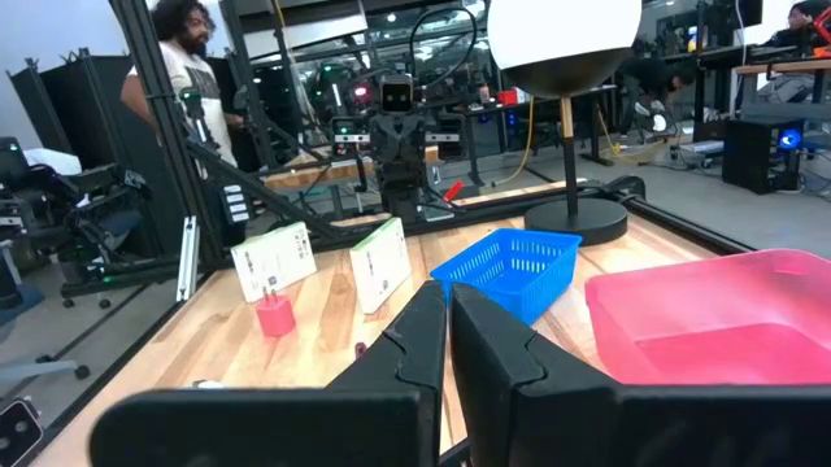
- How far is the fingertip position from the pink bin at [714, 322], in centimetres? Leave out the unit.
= 37.9
